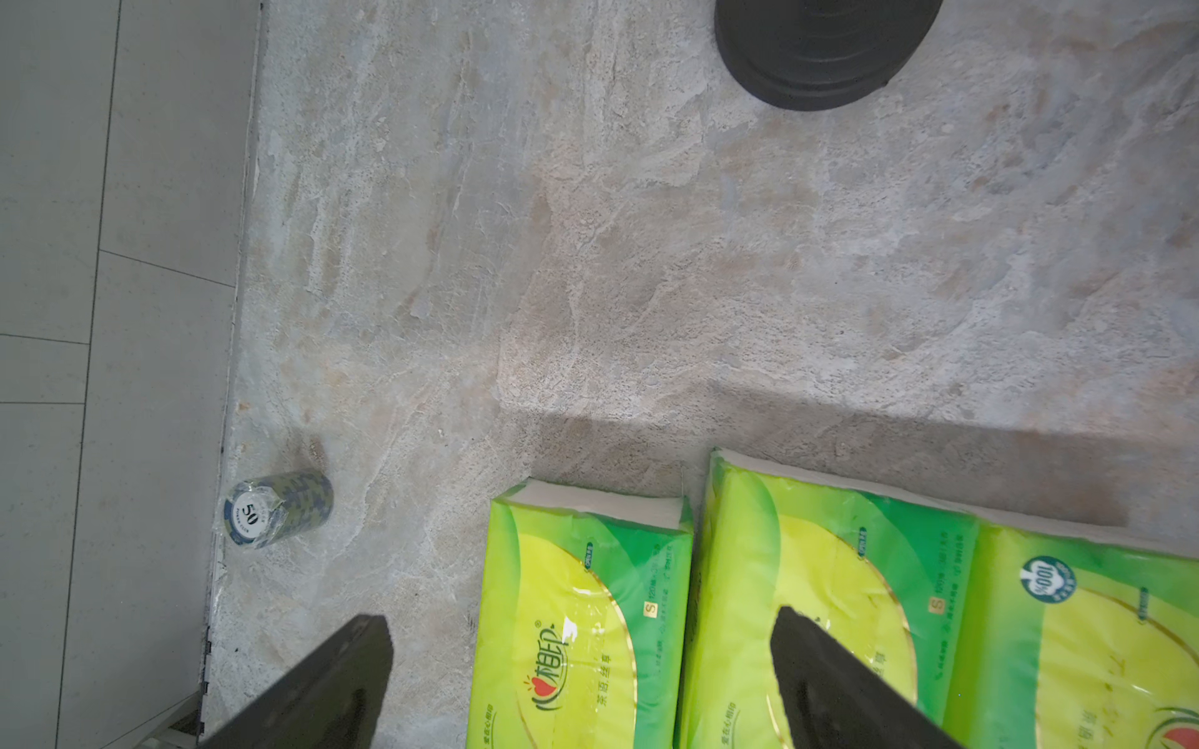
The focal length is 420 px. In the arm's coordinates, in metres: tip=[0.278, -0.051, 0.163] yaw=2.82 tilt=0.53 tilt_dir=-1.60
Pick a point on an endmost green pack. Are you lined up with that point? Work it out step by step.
Endmost green pack: at (589, 555)
Spot straight below the gripper: (617, 525)
Error right in the picture ≈ -0.012 m
Error up in the picture ≈ -0.012 m
Picture right, in the arm's axes = (cos(yaw), sin(yaw)) = (cos(2.82), sin(2.82)) = (-0.949, 0.316)
Picture up, in the arm's axes = (-sin(yaw), cos(yaw)) = (-0.316, -0.949)
Move = error right · picture right + error up · picture up = -0.012 · (-0.949, 0.316) + (-0.012) · (-0.316, -0.949) = (0.015, 0.008) m
Goal = tip + move = (0.278, -0.051) + (0.015, 0.008) = (0.293, -0.043) m
Distance to move = √(0.015² + 0.008²) = 0.017 m
Lined up (within 0.02 m)? 0.017 < 0.02, so yes
